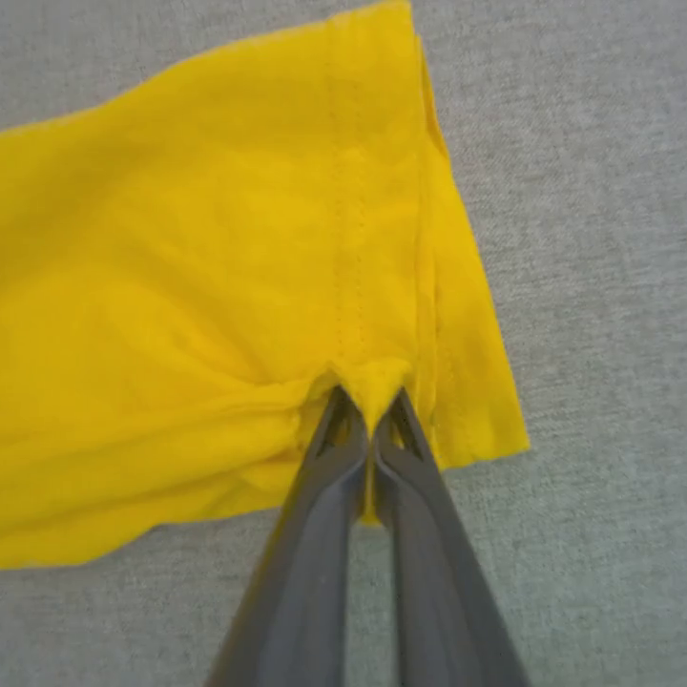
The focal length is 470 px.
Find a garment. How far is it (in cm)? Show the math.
Location: (169, 315)
Opposite edges: (24, 125), (132, 539)
Apparent size = √((132 − 24)² + (539 − 125)²) = 428 px
Real size ≈ 11.1 cm
Distance = focal length × real size ÷ apparent size = 470 × 11.1 ÷ 428 = 12.2 cm
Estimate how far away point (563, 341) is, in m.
0.10
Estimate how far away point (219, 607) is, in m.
0.11
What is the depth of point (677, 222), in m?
0.10
